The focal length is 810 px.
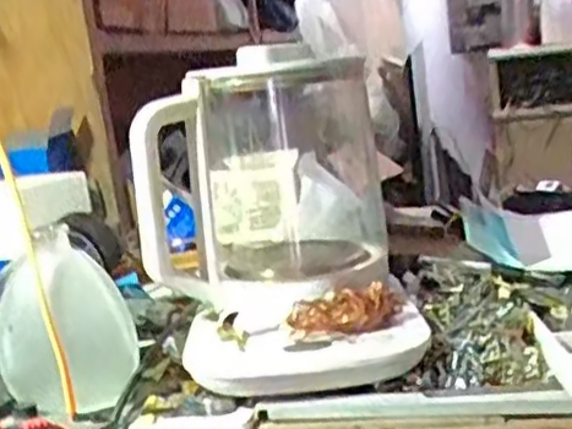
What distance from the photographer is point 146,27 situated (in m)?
1.21

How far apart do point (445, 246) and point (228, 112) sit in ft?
0.74

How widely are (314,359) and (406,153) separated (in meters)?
1.41

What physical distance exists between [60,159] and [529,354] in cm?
68.7

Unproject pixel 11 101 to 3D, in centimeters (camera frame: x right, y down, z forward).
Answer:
(-35.7, -14.8, 104.2)

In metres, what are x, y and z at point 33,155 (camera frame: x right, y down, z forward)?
(-0.308, -0.072, 0.976)

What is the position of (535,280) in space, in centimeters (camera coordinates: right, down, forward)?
(18.1, 4.7, 58.9)

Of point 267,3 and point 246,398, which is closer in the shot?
point 246,398

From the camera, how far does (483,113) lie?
2.20 meters

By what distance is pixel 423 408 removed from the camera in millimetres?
494

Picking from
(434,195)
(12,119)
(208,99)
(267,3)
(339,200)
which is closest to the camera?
(208,99)

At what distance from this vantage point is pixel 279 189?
2.307ft

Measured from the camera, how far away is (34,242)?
1.767ft

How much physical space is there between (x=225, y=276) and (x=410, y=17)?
70.35 inches

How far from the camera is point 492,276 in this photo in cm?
61.5

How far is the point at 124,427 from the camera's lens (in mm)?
528

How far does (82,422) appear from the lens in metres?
0.49

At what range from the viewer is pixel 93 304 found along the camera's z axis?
1.809 feet

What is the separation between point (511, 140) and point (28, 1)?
174.9 cm

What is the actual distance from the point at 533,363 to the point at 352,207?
0.727ft

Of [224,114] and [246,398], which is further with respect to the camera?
[224,114]

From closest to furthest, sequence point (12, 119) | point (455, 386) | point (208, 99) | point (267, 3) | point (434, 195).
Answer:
point (455, 386) < point (208, 99) < point (12, 119) < point (267, 3) < point (434, 195)

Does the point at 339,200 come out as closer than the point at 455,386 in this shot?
No
